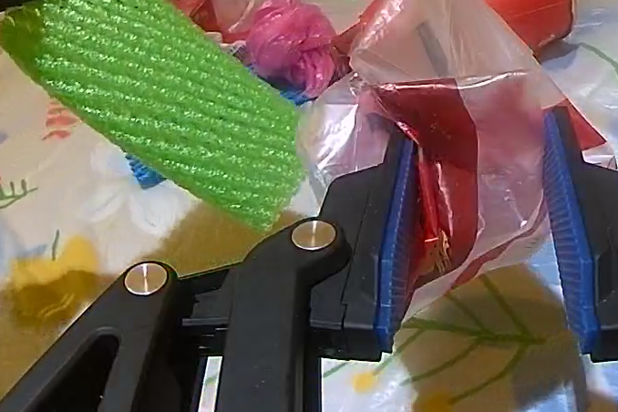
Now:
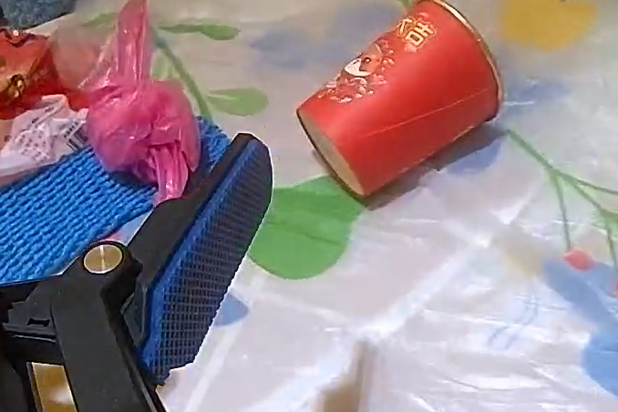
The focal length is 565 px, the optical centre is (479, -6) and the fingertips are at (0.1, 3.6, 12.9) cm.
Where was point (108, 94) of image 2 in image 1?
[270, 12]
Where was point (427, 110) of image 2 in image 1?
[519, 13]
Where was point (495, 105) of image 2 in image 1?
[569, 18]
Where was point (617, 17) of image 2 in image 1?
out of view
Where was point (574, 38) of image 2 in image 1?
out of view
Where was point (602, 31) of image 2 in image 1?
out of view
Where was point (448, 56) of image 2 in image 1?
out of view
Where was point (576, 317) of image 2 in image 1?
out of view
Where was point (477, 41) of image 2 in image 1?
out of view
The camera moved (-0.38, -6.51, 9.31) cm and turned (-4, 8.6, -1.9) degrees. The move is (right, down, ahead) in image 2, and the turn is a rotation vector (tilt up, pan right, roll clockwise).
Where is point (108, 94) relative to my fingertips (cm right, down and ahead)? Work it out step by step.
Same point in image 1: (270, 12)
Lens distortion: too large to triangulate
Depth ≈ 22.9 cm
Right of the camera ≈ -18.0 cm
Down from the camera ≈ 4.9 cm
Offset = (right, down, depth) - fingertips = (-18.0, 4.9, 22.9) - (0.1, 3.6, 12.9) = (-18.1, 1.3, 10.0) cm
Between the fingers? no
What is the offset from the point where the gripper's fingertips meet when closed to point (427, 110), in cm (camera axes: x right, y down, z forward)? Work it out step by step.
Same point in image 1: (519, 13)
Lens distortion: small
Without the rotation = (519, 13) rotated by (4, -8.6, 1.9) degrees = (434, -27)
Disparity in y = -27 - 110 = -137 px
Pixels from centre = -27 - (-6) = -21 px
Depth = (focal length × move down - pixels from centre × move ahead) / disparity = (565 × (-6.51) - (-21) × 9.31) / (-137) = (-3678.15 - (-195.51)) / (-137) = -3482.64 / (-137) = 25.4 cm
Right of the camera = (x - centre x) × depth / focal length = (427 - 479) × 25.4 / 565 = -2.3 cm
Down from the camera = (y - centre y) × depth / focal length = (110 - (-6)) × 25.4 / 565 = 5.2 cm
Offset = (right, down, depth) - fingertips = (-2.3, 5.2, 25.4) - (0.1, 3.6, 12.9) = (-2.4, 1.6, 12.5) cm
Between the fingers? no
